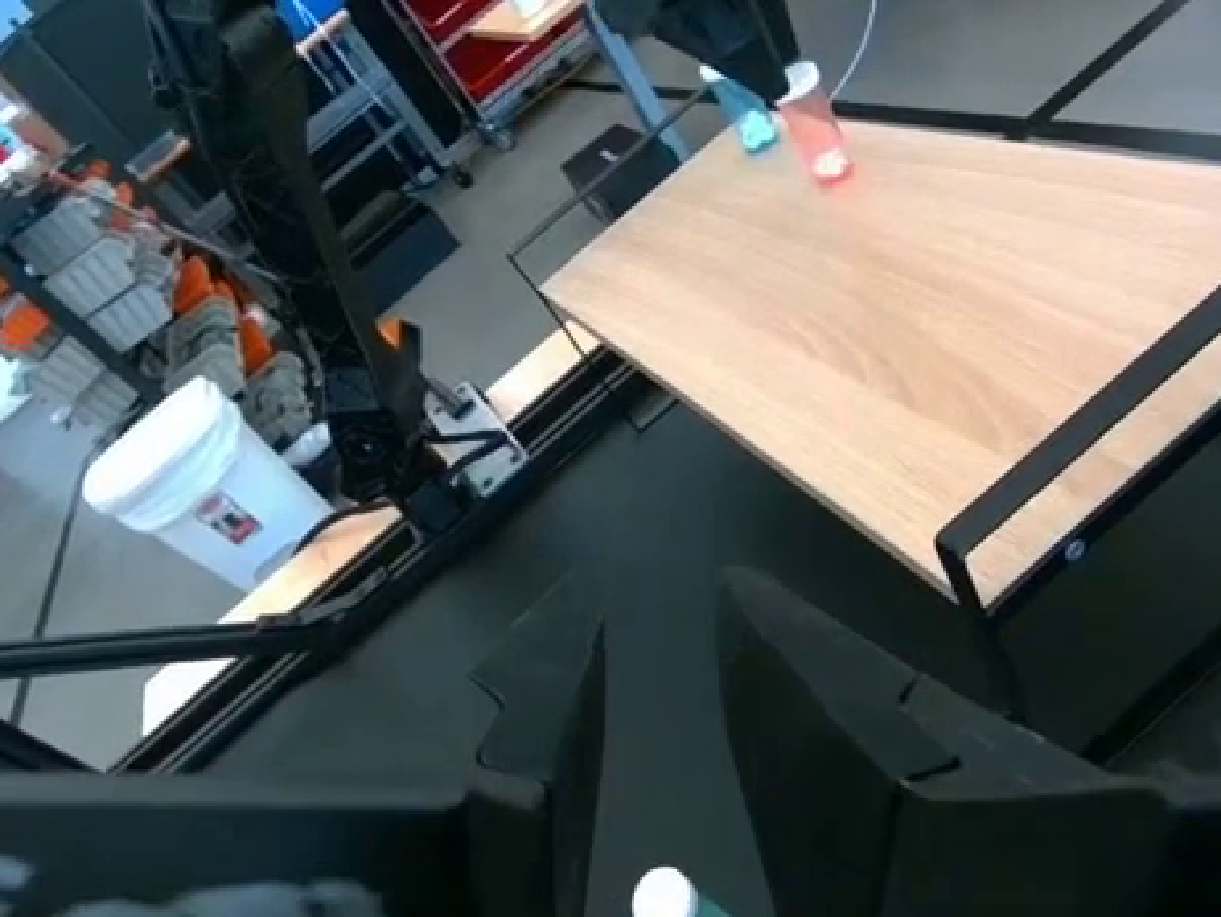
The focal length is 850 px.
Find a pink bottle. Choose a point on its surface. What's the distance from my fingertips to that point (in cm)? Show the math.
Where the fingertips would meet: at (657, 598), depth ≈ 10.9 cm
Pink bottle: at (810, 114), depth ≈ 45.0 cm
Ahead = object depth − fingertip depth = 45.0 − 10.9 = 34.1 cm
Right of the fingertips ≈ 11.4 cm
Down from the fingertips ≈ -19.8 cm
Straight-line distance = √(ahead² + right² + down²) = √(34.1² + 11.4² + (-19.8)²) = 41.0 cm
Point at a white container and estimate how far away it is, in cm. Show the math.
Location: (191, 479)
Edges: (159, 538), (260, 441)
Size in pixels = √((260 − 159)² + (538 − 441)²) = 140 px
Real size ≈ 38.5 cm
Depth = focal length × real size / size in pixels = 850 × 38.5 / 140 = 233.8 cm
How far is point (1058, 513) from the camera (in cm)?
26.1
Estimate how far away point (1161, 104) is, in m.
1.933
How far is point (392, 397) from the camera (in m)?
0.617
